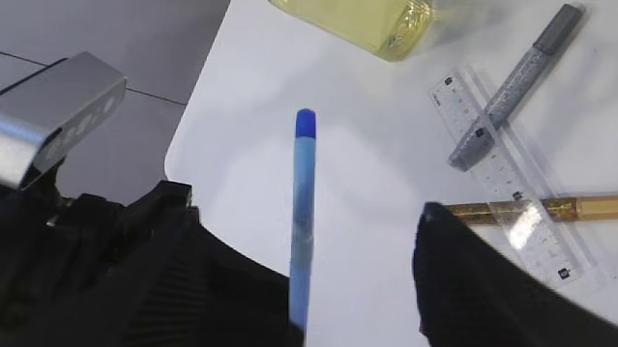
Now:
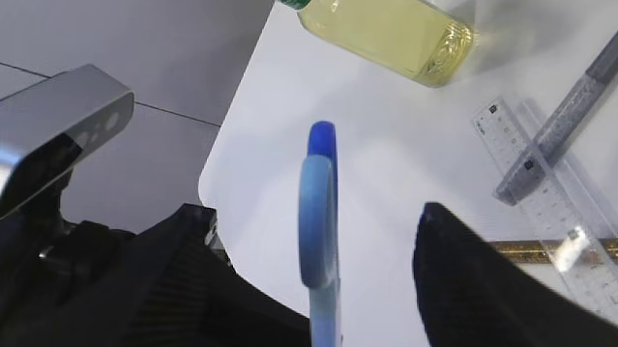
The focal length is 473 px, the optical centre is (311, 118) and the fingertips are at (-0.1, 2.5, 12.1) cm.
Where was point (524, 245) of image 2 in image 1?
[473, 207]
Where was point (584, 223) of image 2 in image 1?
[527, 185]
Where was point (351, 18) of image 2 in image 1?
out of view
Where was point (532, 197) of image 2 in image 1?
[481, 163]
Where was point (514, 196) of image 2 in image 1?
[465, 163]
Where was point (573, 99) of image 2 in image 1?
[520, 70]
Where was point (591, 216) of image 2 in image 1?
[534, 178]
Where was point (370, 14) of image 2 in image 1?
out of view
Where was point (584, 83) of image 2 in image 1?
[531, 55]
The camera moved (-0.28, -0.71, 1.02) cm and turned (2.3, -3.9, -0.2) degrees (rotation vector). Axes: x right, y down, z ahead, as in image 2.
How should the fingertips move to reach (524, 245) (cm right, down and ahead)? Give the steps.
Match in image 1: (473, 207)
Lens distortion: small
Without the rotation = (473, 207) rotated by (-2.3, 3.9, 0.2) degrees = (511, 230)
Disparity in y = 230 − 245 = -15 px
Pixels from centre = 230 − 118 = 112 px
Depth = (focal length × move down − pixels from centre × move ahead) ÷ disparity = (473 × (-0.71) − 112 × 1.02) ÷ (-15) = (-335.83 − 114.24) ÷ (-15) = -450.07 ÷ (-15) = 30.0 cm
Right of the camera = (x − centre x) × depth ÷ focal length = (524 − 311) × 30.0 ÷ 473 = 13.5 cm
Down from the camera = (y − centre y) × depth ÷ focal length = (245 − 118) × 30.0 ÷ 473 = 8.1 cm
Offset = (right, down, depth) − fingertips = (13.5, 8.1, 30.0) − (-0.1, 2.5, 12.1) = (13.6, 5.6, 17.9) cm
Between the fingers? no
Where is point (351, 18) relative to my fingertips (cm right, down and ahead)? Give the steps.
Match in image 1: out of view, so can't triangulate
Depth by eye ≈ 34.5 cm
Right of the camera = (x − centre x) × depth ÷ focal length = (351 − 311) × 34.5 ÷ 473 = 2.9 cm
Down from the camera = (y − centre y) × depth ÷ focal length = (18 − 118) × 34.5 ÷ 473 = -7.3 cm
Offset = (right, down, depth) − fingertips = (2.9, -7.3, 34.5) − (-0.1, 2.5, 12.1) = (3.0, -9.8, 22.4) cm
Between the fingers? no
